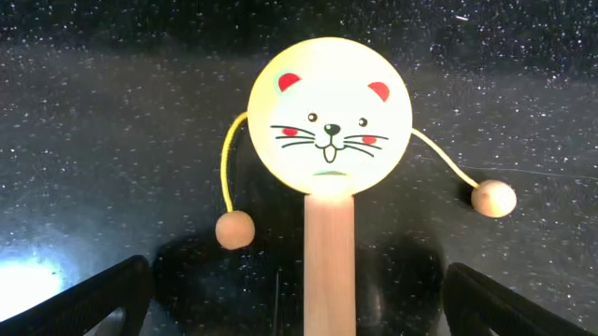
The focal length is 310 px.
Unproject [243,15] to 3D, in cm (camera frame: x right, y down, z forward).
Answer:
(-1.8, -5.2, 10.2)

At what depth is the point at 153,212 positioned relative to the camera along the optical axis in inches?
3.87

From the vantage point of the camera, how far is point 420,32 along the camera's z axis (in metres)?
0.103

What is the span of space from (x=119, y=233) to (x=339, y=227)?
70 mm

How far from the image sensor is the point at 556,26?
10.5 centimetres

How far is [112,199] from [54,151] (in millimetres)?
24

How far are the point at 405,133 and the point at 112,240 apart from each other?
9.8cm

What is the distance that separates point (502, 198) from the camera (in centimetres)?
9.2

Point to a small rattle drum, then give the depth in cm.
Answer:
(329, 118), 9.0 cm

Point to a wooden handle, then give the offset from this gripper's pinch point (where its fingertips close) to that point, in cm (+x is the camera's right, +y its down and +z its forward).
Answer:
(329, 261), offset (0.9, -0.5, -1.4)

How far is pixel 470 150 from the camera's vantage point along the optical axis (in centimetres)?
10.1

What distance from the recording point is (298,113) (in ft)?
0.296

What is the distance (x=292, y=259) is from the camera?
99 millimetres

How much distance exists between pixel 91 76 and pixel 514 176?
0.144m

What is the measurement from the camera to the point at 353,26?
10.3 centimetres

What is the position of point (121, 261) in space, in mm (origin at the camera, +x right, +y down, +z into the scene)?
(-56, 29, 97)
